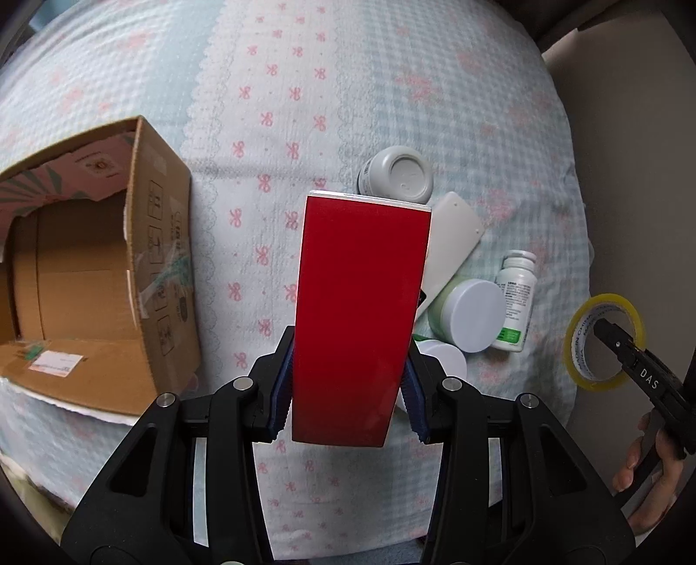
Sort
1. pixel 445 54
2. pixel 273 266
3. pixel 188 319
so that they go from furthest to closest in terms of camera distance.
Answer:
pixel 445 54 → pixel 273 266 → pixel 188 319

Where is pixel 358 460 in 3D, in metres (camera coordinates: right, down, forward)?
(0.011, 0.199, 0.227)

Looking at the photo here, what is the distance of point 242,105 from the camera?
0.20 metres

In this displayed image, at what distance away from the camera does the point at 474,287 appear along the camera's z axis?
0.754 ft

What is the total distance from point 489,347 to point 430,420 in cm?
24.3

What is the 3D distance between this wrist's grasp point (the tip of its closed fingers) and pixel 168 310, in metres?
0.11

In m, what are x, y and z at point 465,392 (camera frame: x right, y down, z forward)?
(0.035, 0.037, 0.068)

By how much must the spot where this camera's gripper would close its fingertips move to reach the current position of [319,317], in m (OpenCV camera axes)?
(-0.009, -0.019, -0.044)

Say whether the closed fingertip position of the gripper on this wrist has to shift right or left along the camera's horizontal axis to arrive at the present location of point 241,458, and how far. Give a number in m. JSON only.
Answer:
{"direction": "left", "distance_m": 0.024}

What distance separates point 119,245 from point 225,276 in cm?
11.3

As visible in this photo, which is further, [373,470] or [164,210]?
[373,470]

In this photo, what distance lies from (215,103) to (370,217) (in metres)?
0.23

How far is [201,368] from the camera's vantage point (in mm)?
196

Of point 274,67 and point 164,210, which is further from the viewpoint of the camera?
point 274,67

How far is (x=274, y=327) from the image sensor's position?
21.1 cm

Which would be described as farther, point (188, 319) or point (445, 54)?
point (445, 54)

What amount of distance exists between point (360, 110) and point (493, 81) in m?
0.23

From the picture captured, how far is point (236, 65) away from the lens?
7.86 inches

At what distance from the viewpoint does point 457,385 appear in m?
0.07

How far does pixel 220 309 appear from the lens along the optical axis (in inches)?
7.91

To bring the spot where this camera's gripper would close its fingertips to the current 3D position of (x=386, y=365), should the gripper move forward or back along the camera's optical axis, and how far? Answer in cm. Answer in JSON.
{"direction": "back", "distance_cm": 4.1}

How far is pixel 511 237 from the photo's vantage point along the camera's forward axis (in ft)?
0.87

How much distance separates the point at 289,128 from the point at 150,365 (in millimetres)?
213

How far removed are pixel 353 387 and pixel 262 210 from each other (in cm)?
16.6

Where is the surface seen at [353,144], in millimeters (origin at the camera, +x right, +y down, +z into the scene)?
(5, -113, 226)

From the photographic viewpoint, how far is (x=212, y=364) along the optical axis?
19.8 centimetres

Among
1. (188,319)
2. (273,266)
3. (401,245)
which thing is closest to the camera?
(401,245)
